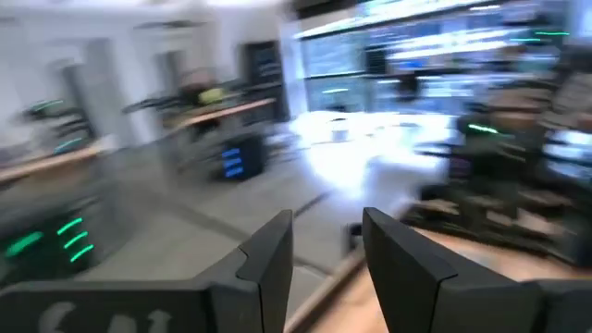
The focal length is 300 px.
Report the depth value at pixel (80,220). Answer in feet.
7.2 feet
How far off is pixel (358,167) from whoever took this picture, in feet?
11.7 feet
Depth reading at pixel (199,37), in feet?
14.8 feet
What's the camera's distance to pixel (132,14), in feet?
13.5 feet
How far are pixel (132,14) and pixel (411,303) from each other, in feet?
16.9 feet
